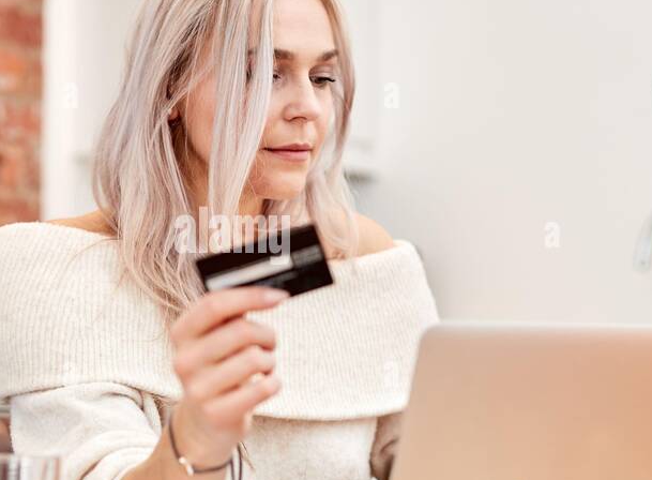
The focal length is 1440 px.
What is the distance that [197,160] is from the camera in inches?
62.2

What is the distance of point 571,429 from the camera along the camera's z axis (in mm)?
975

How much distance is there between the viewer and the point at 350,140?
3.60 meters

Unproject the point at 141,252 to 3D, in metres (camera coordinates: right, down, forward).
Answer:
(-0.19, 0.01, 1.45)

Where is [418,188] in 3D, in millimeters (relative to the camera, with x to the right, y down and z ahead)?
(230, -130, 3640)

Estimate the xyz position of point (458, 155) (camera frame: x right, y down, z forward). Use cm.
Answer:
(33, -21, 358)

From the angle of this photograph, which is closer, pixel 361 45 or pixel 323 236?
pixel 323 236

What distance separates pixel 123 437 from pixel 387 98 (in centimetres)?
256

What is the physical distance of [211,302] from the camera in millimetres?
942

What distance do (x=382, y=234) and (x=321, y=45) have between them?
0.27 metres

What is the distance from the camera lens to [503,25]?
11.6 feet

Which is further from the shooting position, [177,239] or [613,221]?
[613,221]

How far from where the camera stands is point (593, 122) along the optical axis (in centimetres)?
337

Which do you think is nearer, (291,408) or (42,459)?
(42,459)

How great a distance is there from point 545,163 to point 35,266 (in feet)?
7.18

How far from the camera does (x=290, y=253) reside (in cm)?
89

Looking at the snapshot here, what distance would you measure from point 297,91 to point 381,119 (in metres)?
2.24

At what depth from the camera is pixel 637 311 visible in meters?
3.28

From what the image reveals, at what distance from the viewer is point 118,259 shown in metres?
1.45

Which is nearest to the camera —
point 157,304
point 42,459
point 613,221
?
point 42,459

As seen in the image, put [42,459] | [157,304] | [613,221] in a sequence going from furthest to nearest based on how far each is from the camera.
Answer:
[613,221] → [157,304] → [42,459]

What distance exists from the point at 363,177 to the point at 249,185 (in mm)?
2192

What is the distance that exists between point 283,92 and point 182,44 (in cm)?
12
